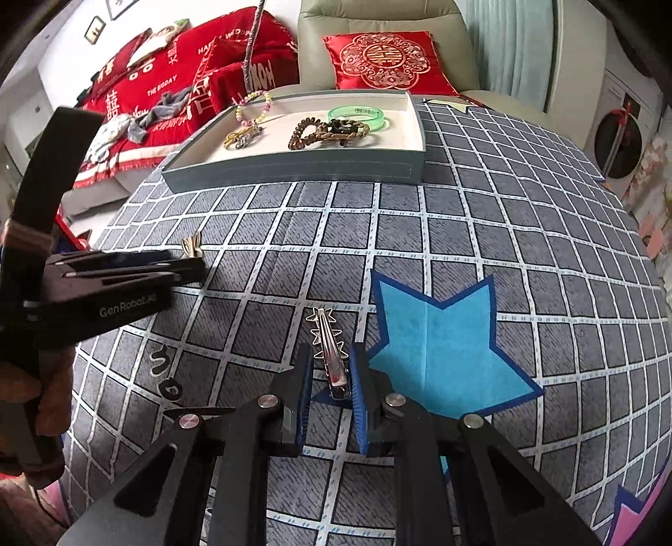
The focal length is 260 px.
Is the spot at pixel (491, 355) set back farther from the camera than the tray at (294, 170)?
No.

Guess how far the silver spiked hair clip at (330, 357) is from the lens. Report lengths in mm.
From the viewpoint of this photo, the silver spiked hair clip at (330, 357) is 130 mm away.

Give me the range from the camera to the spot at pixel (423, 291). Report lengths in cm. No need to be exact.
Measured from the camera, the spot at pixel (423, 291) is 16 cm away.

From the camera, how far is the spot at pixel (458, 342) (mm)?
Measured from the camera, the spot at pixel (458, 342) is 135 mm away.

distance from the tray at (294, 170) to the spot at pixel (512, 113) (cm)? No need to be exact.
The real-world distance between the tray at (294, 170) and the spot at pixel (512, 113) is approximately 74 cm.

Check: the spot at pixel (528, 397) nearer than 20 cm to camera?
Yes.

